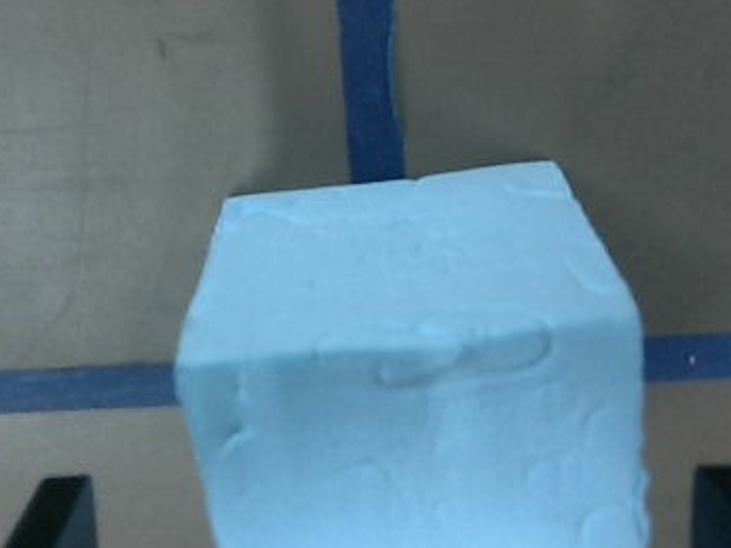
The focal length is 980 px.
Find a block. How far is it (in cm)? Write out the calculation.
Position in the image: (410, 364)
Endpoints: (186, 417), (642, 402)
Size in pixels = sqrt((642 - 186)^2 + (417 - 402)^2) = 456 px
Real size: about 5.9 cm
Distance = focal length * real size / size in pixels = 980 * 5.9 / 456 = 12.7 cm
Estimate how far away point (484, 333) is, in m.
0.125
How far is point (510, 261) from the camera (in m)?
0.142
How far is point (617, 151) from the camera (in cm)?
17.6
